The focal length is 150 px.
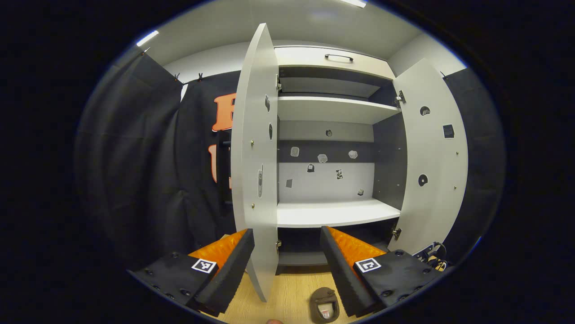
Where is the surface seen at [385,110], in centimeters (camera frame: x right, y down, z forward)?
(38.4, -23.5, 42.4)

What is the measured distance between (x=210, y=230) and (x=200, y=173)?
492mm

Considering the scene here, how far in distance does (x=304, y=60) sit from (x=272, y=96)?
0.313 meters

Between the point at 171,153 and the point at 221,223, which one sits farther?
the point at 221,223

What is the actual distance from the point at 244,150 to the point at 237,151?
1.1 centimetres

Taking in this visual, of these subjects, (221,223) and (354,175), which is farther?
(221,223)

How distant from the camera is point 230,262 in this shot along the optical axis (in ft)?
0.256

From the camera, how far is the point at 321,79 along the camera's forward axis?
528 mm

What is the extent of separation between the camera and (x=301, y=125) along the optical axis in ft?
2.240

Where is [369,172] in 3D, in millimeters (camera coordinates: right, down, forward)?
(435, 52, 666)

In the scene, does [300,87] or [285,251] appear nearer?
[285,251]

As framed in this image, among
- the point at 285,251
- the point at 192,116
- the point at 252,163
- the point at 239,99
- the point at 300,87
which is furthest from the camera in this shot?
the point at 192,116

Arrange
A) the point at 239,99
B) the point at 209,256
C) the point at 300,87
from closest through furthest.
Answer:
1. the point at 209,256
2. the point at 239,99
3. the point at 300,87

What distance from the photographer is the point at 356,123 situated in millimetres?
660

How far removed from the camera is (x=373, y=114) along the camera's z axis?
497 millimetres

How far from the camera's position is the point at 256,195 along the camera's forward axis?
0.676 feet

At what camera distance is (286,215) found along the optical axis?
48.5cm

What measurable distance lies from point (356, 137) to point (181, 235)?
126.7 cm

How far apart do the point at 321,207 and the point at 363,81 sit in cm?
67.2

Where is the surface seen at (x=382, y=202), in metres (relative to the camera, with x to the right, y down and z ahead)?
(0.450, 0.207, 0.544)

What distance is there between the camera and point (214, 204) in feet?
2.909

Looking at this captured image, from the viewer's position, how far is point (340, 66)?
0.417m

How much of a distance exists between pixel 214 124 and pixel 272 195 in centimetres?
79.4
